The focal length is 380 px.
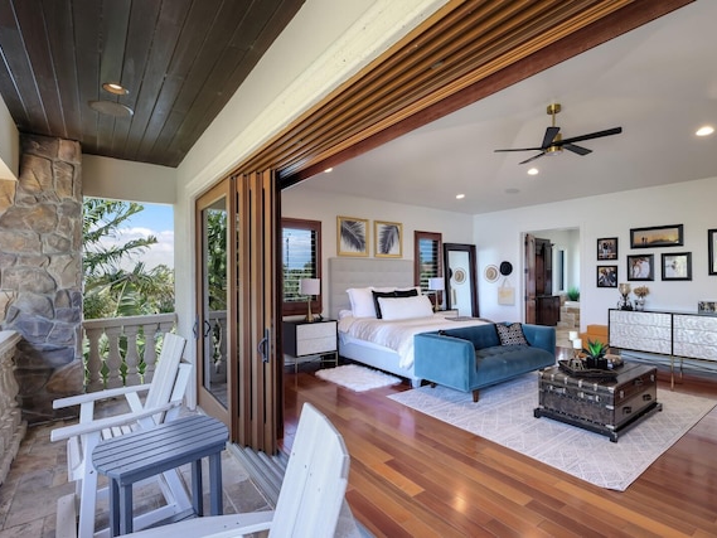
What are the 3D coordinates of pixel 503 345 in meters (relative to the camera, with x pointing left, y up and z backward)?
(-1.77, -0.94, -4.54)

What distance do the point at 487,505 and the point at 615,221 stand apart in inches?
219

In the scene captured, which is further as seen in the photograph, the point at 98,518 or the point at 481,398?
the point at 481,398

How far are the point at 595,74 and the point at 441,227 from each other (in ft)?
16.7

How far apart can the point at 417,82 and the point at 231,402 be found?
8.00 ft

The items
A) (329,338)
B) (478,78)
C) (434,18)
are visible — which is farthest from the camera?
(329,338)

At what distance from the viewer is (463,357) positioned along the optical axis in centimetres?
360

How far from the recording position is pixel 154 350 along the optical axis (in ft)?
13.3

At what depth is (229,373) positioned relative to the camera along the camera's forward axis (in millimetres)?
2720

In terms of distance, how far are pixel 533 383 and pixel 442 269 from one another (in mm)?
3363

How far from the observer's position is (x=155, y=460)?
4.89 ft

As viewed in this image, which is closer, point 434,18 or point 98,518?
point 434,18

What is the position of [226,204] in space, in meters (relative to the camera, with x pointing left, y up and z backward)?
(0.99, 0.48, -2.85)

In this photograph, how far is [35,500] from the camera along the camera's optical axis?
219cm

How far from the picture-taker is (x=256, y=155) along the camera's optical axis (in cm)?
224

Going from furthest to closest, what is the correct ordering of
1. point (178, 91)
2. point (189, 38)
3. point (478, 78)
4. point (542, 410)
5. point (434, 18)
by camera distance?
point (542, 410) → point (178, 91) → point (189, 38) → point (478, 78) → point (434, 18)

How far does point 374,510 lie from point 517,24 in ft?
7.56

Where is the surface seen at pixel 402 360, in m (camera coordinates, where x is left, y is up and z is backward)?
(-0.52, -1.07, -4.38)

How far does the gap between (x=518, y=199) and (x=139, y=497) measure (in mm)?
6463

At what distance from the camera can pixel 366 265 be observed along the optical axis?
20.3ft

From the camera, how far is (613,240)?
5987mm

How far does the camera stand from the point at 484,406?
3.63 meters
